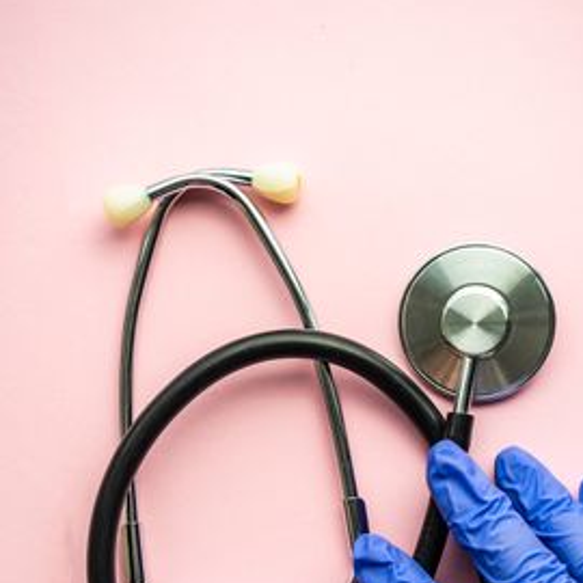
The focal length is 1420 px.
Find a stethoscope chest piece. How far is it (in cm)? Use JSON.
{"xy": [478, 320], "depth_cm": 42.0}
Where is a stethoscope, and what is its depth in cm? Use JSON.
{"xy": [441, 342], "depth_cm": 42.6}
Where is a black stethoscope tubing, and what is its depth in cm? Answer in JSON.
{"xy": [204, 383], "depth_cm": 41.9}
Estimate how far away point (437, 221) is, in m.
0.433
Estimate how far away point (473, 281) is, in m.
0.423
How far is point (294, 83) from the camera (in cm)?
43.6
